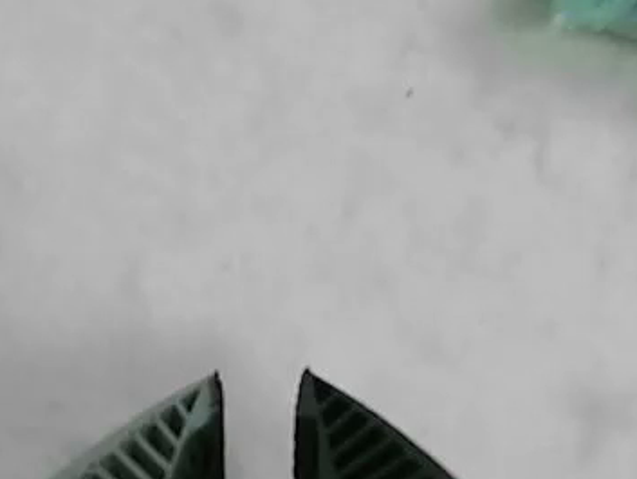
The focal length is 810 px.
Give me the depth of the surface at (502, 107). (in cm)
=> About 18.5 centimetres.
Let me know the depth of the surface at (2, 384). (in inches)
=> Depth: 6.7 inches.
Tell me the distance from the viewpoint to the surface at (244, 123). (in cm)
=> Its depth is about 17.6 centimetres.
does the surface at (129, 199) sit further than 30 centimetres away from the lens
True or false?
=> false
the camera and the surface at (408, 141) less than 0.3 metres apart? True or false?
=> true
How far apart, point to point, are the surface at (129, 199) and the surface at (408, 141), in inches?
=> That's roughly 2.5 inches.
